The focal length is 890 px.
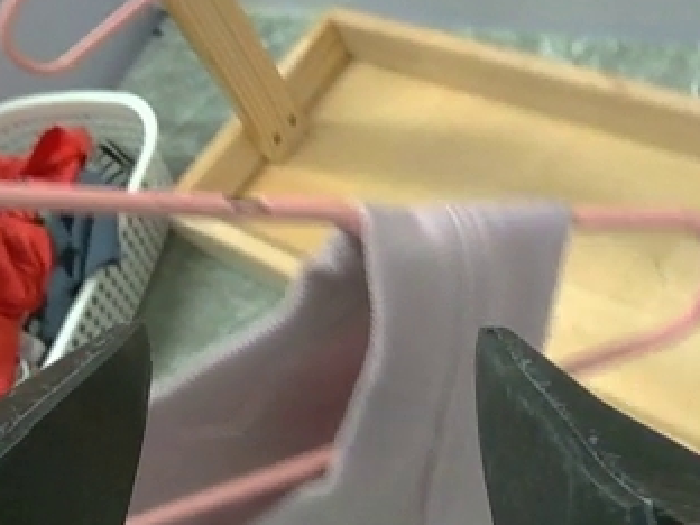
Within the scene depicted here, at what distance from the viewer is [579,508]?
84 millimetres

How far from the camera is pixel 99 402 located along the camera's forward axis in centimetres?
12.0

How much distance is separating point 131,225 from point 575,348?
13.47 inches

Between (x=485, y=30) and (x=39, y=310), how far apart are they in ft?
1.44

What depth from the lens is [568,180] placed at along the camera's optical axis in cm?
63.5

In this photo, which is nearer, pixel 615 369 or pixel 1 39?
pixel 615 369

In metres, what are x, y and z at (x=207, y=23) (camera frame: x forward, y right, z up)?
(0.629, -0.103, 0.172)

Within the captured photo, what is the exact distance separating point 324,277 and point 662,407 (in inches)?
15.83

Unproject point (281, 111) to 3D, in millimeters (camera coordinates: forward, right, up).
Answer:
(724, -57, 125)

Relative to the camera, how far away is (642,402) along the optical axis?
1.738ft

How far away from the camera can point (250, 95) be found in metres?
0.69

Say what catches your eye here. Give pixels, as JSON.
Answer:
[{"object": "strap", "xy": [467, 270]}]

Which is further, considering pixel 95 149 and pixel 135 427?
pixel 95 149

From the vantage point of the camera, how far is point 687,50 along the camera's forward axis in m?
0.67

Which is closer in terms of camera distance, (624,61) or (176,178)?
(624,61)

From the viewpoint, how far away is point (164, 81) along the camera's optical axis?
87.6 centimetres

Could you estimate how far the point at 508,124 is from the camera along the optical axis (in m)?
0.68
